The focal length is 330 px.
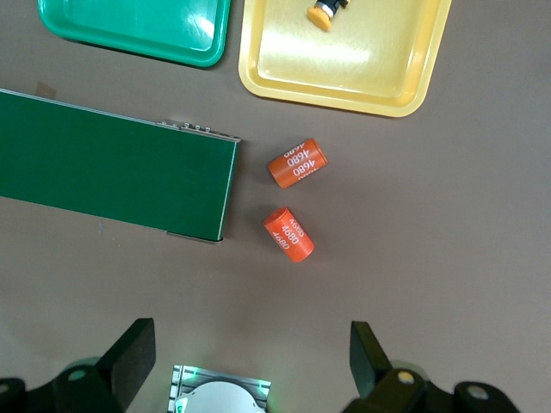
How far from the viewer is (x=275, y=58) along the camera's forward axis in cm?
47.7

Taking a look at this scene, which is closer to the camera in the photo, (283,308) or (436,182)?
(436,182)

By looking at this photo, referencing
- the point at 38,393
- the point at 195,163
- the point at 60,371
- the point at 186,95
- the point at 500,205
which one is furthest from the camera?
the point at 60,371

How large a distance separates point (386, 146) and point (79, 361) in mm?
714

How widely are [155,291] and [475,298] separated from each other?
0.580 meters

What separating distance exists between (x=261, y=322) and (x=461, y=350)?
385 millimetres

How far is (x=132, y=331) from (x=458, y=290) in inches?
23.66

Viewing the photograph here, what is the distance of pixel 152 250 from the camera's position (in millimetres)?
581

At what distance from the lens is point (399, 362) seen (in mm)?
640

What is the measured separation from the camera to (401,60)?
0.474m

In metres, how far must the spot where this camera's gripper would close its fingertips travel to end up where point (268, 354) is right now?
0.531

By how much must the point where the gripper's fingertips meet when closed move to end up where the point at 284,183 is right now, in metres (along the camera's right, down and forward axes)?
(0.021, -0.096, 0.337)

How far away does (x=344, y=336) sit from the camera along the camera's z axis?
627mm

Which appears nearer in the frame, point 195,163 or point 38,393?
point 38,393

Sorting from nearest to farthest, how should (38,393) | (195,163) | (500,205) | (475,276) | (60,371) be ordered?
(38,393) → (195,163) → (500,205) → (475,276) → (60,371)

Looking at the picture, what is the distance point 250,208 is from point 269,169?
73mm

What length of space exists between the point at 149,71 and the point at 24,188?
0.247 m

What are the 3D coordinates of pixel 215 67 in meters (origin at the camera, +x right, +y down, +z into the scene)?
(-0.091, -0.205, 0.485)

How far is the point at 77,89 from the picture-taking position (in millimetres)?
499

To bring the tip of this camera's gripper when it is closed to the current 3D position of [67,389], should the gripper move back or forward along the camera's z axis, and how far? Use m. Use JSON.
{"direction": "back", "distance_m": 0.065}

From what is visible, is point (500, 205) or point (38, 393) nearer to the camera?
point (38, 393)

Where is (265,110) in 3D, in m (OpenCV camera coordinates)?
(-0.018, -0.147, 0.503)

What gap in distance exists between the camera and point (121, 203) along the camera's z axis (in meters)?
0.480

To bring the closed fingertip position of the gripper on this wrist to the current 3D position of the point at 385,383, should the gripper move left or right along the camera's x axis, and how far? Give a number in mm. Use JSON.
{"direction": "right", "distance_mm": 44}

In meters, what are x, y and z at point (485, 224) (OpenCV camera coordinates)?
(0.344, 0.027, 0.548)

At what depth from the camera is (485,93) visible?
48.5 cm

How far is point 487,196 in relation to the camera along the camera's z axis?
534 mm
